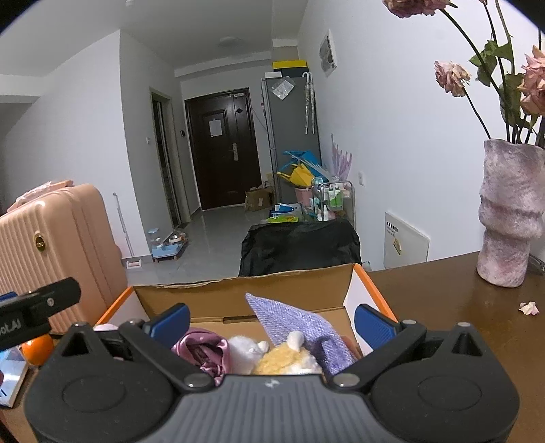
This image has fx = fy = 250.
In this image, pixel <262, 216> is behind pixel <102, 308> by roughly 338 cm.
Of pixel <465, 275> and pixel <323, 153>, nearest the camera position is pixel <465, 275>.
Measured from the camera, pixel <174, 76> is 337 cm away.
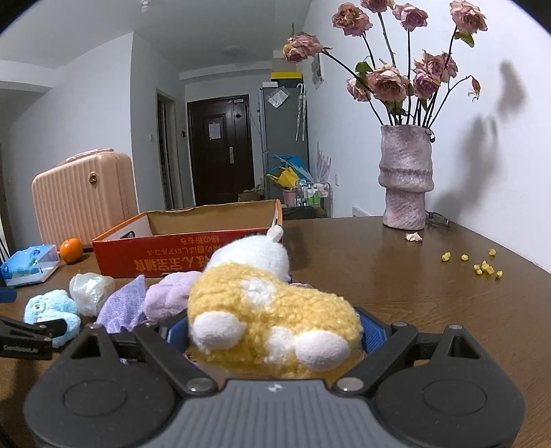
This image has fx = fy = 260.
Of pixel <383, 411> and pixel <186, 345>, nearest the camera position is pixel <383, 411>.
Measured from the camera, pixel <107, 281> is 27 cm away.
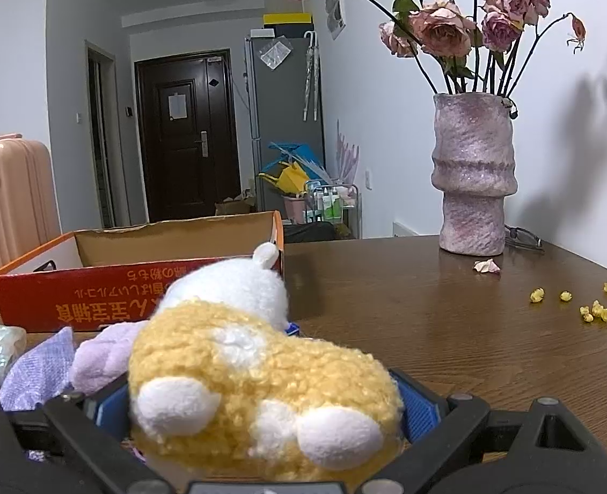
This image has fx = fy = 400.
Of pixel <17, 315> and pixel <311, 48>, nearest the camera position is pixel <17, 315>.
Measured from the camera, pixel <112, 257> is 57 cm away.
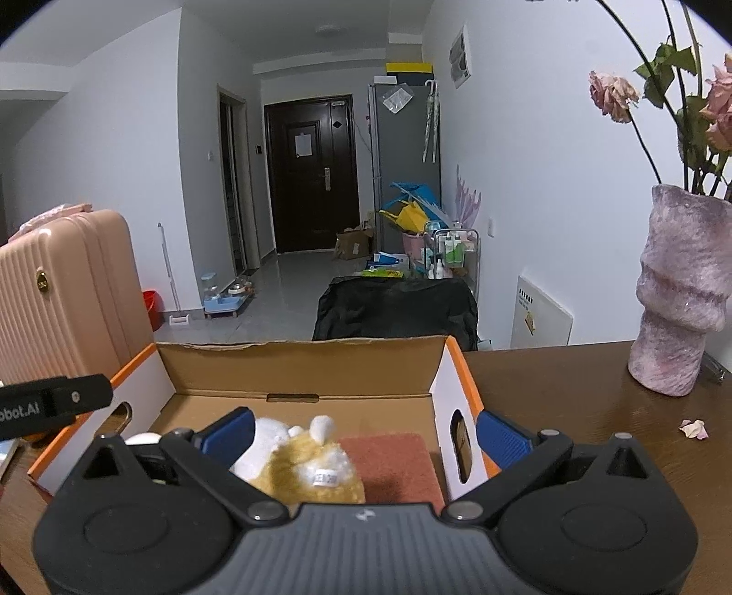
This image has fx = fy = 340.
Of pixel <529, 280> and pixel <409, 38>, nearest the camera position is pixel <529, 280>.
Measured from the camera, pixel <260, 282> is 342 cm away.
